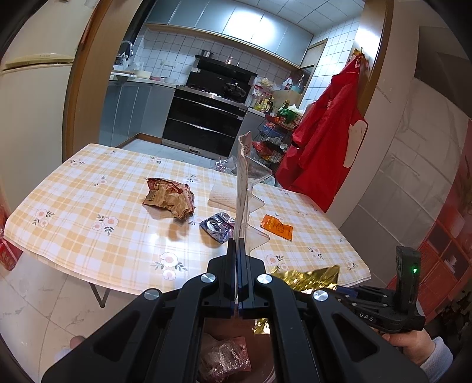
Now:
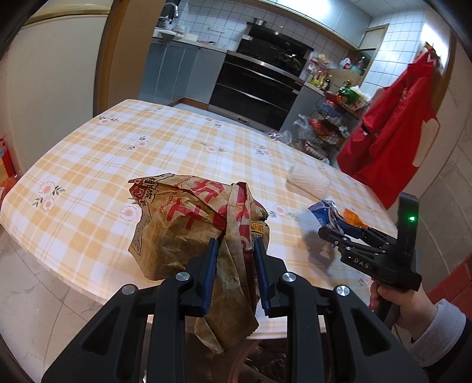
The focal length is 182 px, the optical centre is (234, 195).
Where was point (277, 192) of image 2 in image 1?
[199, 208]
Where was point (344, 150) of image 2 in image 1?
[282, 166]
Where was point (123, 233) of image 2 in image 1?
[94, 237]
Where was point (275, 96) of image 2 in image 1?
[222, 125]
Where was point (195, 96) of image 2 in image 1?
[149, 132]
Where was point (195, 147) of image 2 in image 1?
[140, 182]
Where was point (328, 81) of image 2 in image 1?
[271, 104]
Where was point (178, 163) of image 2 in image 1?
[127, 194]
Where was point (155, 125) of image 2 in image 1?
[112, 166]
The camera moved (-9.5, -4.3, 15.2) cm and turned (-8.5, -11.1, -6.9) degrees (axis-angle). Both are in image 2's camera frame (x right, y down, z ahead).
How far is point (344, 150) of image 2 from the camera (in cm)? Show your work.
In image 1: (282, 166)
Lens distortion: too large to triangulate
Depth ≈ 96.9 cm
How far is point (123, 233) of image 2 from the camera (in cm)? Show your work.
In image 1: (94, 237)
Lens distortion: too large to triangulate
Depth ≈ 20.9 cm
